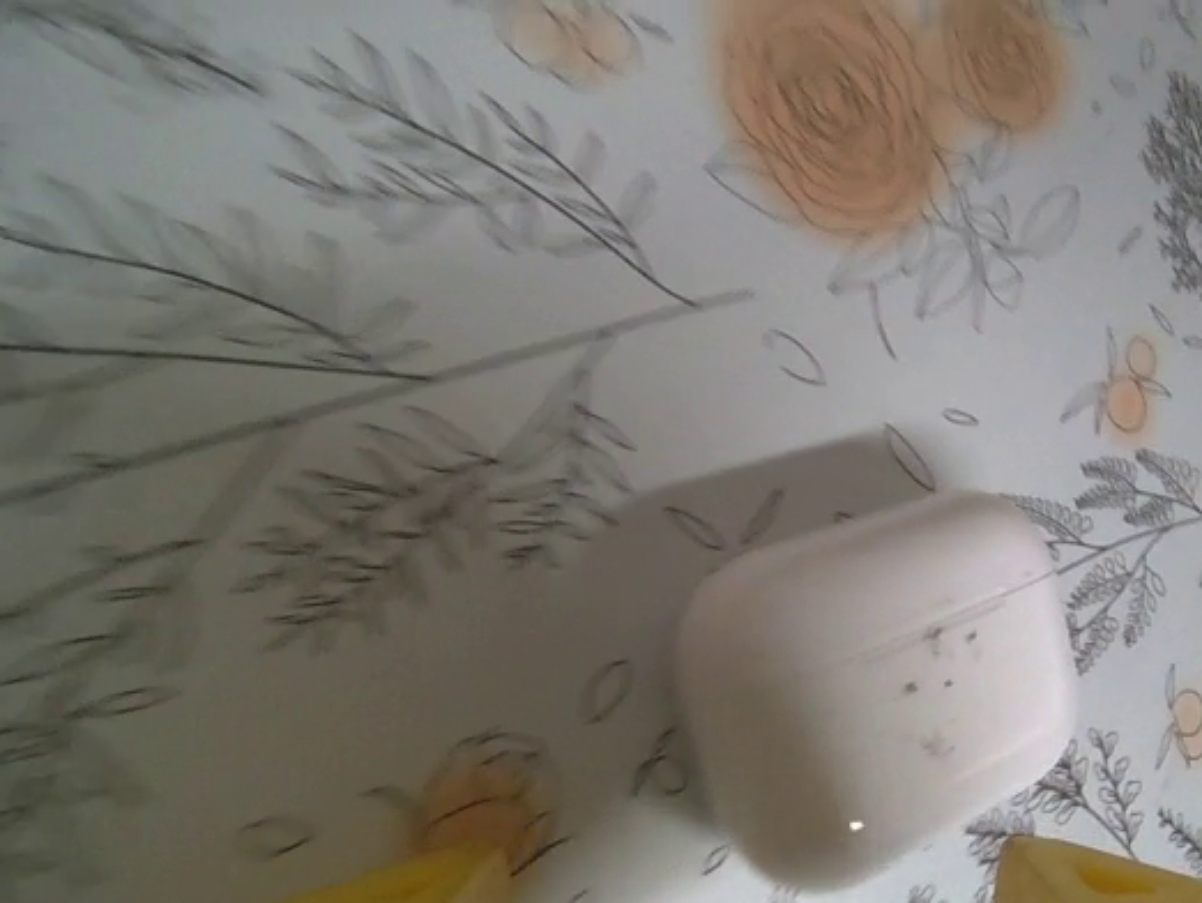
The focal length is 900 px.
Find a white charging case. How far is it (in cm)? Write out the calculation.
Pixel: (876, 678)
Edges: (832, 528), (927, 837)
Size in the image = √((927 - 832)² + (837 - 528)²) = 323 px
Physical size ≈ 4.1 cm
Depth = focal length · physical size / size in the image = 900 · 4.1 / 323 = 11.4 cm
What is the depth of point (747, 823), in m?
0.11
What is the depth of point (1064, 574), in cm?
15.7
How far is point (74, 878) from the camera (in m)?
0.09
